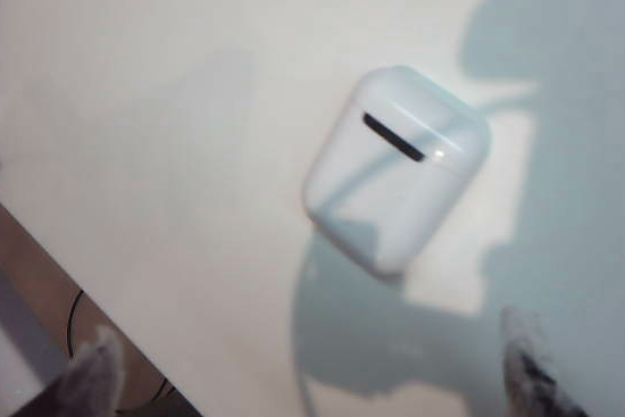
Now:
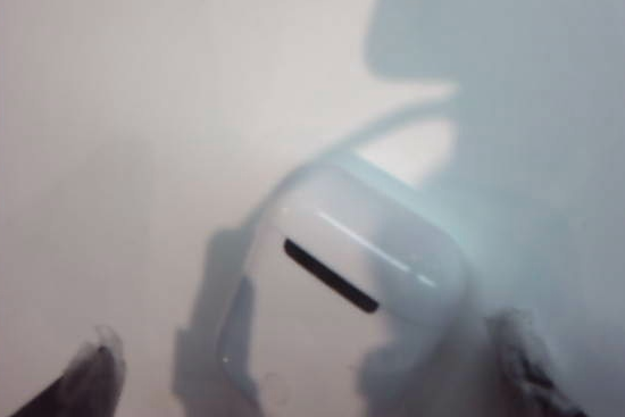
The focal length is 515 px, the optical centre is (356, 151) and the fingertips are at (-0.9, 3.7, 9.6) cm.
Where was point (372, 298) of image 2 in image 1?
[421, 152]
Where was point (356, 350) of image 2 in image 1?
[405, 186]
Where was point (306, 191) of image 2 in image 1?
[382, 82]
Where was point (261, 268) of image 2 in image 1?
[344, 130]
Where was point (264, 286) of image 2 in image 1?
[345, 143]
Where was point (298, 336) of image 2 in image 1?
[365, 177]
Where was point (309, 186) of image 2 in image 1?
[384, 79]
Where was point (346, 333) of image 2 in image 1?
[400, 175]
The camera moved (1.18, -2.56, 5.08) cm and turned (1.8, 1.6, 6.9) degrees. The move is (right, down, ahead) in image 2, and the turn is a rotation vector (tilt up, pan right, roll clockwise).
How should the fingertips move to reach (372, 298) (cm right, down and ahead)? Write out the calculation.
Match in image 1: (421, 152)
Lens distortion: small
Without the rotation = (421, 152) rotated by (-1.8, -1.6, -6.9) degrees = (407, 161)
Shift in y = 161 - 298 = -137 px
Pixels from centre = 161 - 151 = 10 px
Depth = (focal length * move down - pixels from centre * move ahead) / shift = (515 * (-2.56) - 10 * 5.08) / (-137) = (-1318.4 - 50.8) / (-137) = -1369.2 / (-137) = 10.0 cm
Right of the camera = (x - centre x) * depth / focal length = (372 - 356) * 10.0 / 515 = 0.3 cm
Down from the camera = (y - centre y) * depth / focal length = (298 - 151) * 10.0 / 515 = 2.9 cm
From the fingertips = (right, down, depth) - fingertips = (0.3, 2.9, 10.0) - (-0.9, 3.7, 9.6) = (1.2, -0.8, 0.4) cm
Between the fingers? maybe
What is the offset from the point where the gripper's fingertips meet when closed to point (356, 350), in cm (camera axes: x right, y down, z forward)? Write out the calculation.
Match in image 1: (405, 186)
Lens distortion: small
Without the rotation = (405, 186) rotated by (-1.8, -1.6, -6.9) degrees = (395, 197)
Shift in y = 197 - 350 = -153 px
Pixels from centre = 197 - 151 = 46 px
Depth = (focal length * move down - pixels from centre * move ahead) / shift = (515 * (-2.56) - 46 * 5.08) / (-153) = (-1318.4 - 233.68) / (-153) = -1552.08 / (-153) = 10.1 cm
Right of the camera = (x - centre x) * depth / focal length = (356 - 356) * 10.1 / 515 = 0.0 cm
Down from the camera = (y - centre y) * depth / focal length = (350 - 151) * 10.1 / 515 = 3.9 cm
From the fingertips = (right, down, depth) - fingertips = (0.0, 3.9, 10.1) - (-0.9, 3.7, 9.6) = (0.9, 0.2, 0.5) cm
Between the fingers? yes
